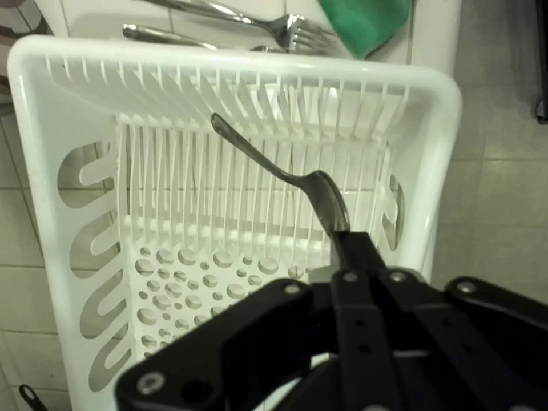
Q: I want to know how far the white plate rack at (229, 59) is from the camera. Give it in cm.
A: 30.0
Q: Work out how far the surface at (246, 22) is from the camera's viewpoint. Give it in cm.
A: 39.1
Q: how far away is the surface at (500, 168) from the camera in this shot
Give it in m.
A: 1.318
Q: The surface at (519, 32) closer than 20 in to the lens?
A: Nope.
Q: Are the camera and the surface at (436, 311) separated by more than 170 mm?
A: Nope.
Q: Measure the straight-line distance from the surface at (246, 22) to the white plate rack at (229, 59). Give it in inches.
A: 4.5
